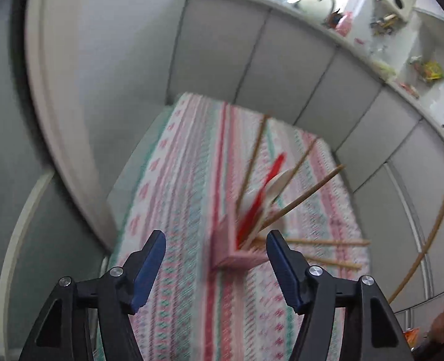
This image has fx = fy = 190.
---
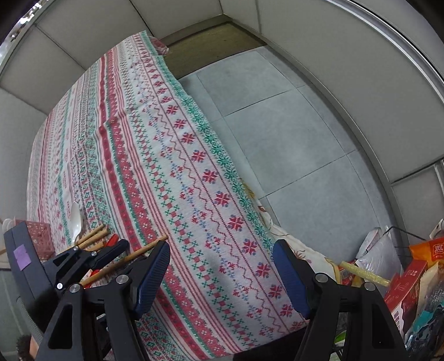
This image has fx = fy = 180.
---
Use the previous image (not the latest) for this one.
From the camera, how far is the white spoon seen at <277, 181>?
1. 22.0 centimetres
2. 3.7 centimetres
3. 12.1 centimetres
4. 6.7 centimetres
1
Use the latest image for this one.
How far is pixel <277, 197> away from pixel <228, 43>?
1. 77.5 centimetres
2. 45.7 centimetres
1
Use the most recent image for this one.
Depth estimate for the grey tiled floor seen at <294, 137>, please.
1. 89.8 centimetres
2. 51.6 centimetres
2
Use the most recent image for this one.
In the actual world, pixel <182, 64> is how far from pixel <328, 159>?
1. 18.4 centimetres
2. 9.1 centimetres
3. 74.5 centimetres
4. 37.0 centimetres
3
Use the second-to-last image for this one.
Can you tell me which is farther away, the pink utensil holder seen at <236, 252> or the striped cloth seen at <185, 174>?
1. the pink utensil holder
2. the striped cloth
2
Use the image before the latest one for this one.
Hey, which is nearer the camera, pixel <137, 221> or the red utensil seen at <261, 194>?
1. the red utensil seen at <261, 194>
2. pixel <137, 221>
1
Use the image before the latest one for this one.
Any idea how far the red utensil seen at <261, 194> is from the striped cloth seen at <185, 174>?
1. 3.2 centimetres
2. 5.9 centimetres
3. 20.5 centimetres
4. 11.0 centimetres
3
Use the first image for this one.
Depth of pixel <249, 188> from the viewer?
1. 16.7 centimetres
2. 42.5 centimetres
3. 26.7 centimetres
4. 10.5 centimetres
2
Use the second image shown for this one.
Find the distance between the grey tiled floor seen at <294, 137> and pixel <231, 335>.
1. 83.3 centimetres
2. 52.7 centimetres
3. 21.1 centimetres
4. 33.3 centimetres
2
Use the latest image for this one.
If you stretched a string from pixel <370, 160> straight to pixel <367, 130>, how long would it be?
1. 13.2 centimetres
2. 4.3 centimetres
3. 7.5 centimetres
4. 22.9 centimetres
1
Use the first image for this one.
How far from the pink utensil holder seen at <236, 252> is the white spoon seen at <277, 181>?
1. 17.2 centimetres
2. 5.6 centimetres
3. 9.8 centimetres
3
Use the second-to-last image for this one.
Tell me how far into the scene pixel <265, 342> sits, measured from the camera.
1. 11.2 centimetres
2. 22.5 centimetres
2
